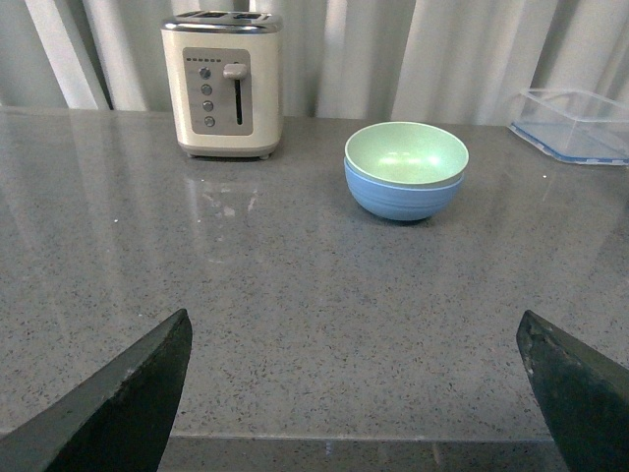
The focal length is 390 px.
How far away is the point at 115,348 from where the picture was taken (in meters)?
0.28

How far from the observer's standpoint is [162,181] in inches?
20.23

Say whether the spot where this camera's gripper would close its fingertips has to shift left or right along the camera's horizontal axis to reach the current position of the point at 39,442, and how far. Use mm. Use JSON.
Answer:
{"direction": "left", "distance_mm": 50}

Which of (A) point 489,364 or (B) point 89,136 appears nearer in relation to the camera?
(A) point 489,364

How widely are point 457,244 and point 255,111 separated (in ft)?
1.04

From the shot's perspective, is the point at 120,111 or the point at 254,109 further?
the point at 120,111

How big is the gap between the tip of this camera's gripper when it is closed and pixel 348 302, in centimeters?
22.8

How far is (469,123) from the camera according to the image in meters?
0.80

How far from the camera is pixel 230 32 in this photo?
1.568 feet

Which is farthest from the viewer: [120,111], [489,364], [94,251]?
[120,111]

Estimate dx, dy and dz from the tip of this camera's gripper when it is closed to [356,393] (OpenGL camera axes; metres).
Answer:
(0.018, -0.077, -0.151)

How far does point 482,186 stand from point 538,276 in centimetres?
20.5

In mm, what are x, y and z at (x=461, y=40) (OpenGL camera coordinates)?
(269, 368, -712)

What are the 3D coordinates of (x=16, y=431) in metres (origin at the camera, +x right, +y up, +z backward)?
(-0.047, -0.030, -0.061)

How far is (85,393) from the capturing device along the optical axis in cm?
6.8

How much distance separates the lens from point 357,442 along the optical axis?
0.748ft

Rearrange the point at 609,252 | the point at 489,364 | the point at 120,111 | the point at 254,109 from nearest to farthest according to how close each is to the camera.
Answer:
1. the point at 489,364
2. the point at 609,252
3. the point at 254,109
4. the point at 120,111

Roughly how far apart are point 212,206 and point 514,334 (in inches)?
13.20

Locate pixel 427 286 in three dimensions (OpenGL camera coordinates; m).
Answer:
(0.100, -0.040, -0.350)

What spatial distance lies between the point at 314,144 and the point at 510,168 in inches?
12.33

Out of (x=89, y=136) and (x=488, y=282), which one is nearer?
(x=488, y=282)

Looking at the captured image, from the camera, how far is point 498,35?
703mm

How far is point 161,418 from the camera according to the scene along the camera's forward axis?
0.276 ft

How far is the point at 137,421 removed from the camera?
7.4 cm

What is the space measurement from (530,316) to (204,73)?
0.51 meters

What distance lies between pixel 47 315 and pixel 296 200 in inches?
10.97

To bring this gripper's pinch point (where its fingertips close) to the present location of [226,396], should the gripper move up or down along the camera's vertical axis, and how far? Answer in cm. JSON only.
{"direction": "down", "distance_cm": 7.7}
